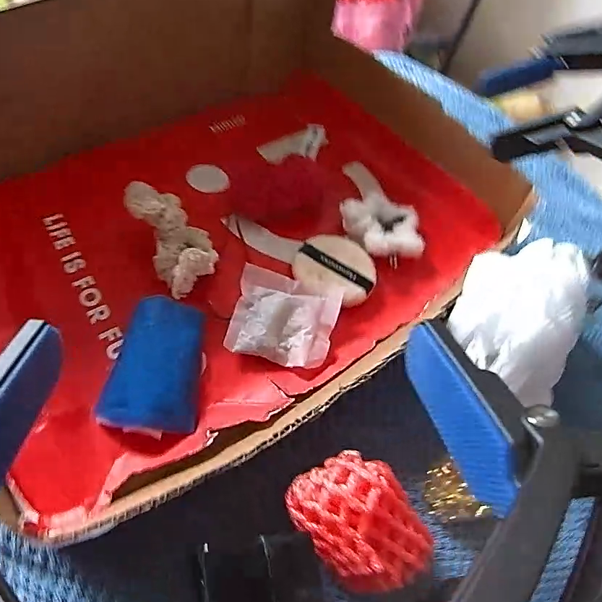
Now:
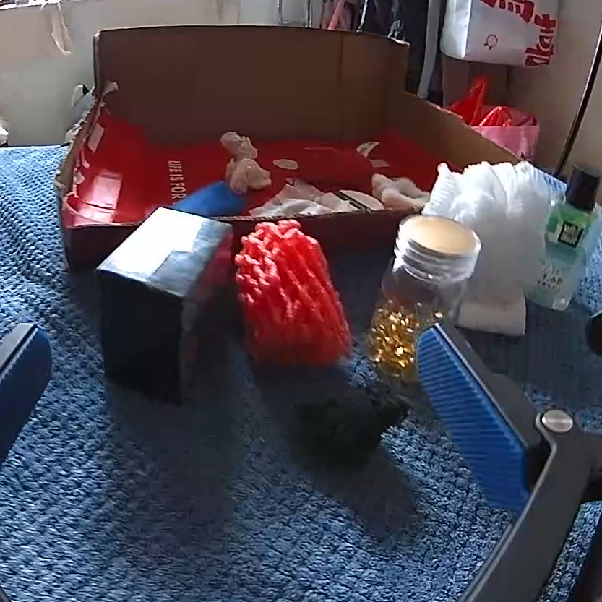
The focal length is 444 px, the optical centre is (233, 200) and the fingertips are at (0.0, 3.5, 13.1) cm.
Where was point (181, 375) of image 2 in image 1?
out of view
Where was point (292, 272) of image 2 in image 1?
[383, 536]
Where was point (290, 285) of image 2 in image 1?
[385, 549]
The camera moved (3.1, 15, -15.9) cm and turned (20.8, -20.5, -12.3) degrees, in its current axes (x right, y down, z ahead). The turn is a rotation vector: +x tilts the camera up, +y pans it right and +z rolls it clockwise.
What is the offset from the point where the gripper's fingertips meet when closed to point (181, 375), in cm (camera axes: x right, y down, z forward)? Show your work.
Match in image 1: out of view, so can't triangulate
Estimated depth ~ 18.4 cm
Right of the camera ~ -2.3 cm
Down from the camera ~ 7.7 cm
From the fingertips = (right, down, depth) - fingertips = (-2.3, 7.7, 18.4) - (0.0, 3.5, 13.1) = (-2.3, 4.2, 5.3) cm
Between the fingers? no
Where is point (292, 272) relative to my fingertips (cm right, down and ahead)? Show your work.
Match in image 1: (383, 536)
Lens distortion: too large to triangulate
Estimated depth ~ 21.3 cm
Right of the camera = (x - centre x) * depth / focal length = (292 - 233) * 21.3 / 444 = 2.8 cm
Down from the camera = (y - centre y) * depth / focal length = (272 - 200) * 21.3 / 444 = 3.5 cm
From the fingertips = (right, down, depth) - fingertips = (2.8, 3.5, 21.3) - (0.0, 3.5, 13.1) = (2.8, 0.0, 8.2) cm
Between the fingers? no
